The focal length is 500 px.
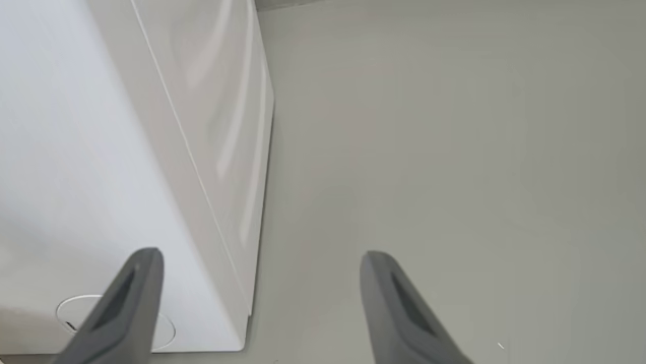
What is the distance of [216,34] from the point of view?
1.445ft

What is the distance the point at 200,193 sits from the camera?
0.36 m

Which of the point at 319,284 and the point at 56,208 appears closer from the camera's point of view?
the point at 56,208

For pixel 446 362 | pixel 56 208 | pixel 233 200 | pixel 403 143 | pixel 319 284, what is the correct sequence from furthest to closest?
1. pixel 403 143
2. pixel 319 284
3. pixel 233 200
4. pixel 56 208
5. pixel 446 362

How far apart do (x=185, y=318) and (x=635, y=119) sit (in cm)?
57.3

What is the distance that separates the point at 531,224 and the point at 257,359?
316 millimetres

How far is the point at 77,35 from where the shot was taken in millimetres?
232

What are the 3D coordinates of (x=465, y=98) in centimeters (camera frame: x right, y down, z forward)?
(19.4, -11.5, 72.8)

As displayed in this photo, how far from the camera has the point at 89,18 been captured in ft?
0.75

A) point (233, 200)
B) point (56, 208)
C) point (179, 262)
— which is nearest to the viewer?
point (56, 208)

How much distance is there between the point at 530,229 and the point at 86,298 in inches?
17.36

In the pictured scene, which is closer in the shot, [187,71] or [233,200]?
[187,71]

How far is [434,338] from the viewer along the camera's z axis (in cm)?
9.0

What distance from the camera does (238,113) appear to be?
1.654 feet

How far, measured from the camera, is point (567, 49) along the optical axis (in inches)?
30.58

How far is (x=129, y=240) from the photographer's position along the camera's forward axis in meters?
0.34

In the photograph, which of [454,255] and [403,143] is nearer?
[454,255]

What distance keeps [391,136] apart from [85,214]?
0.45 meters

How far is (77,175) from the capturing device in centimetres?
29.8

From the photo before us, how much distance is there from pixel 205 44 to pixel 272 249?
25.8 cm

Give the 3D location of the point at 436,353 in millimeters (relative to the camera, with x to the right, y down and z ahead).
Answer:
(18, 28, 85)

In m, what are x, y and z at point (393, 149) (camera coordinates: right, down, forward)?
(0.089, -0.041, 0.669)

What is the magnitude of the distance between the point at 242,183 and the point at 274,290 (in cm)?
12.1
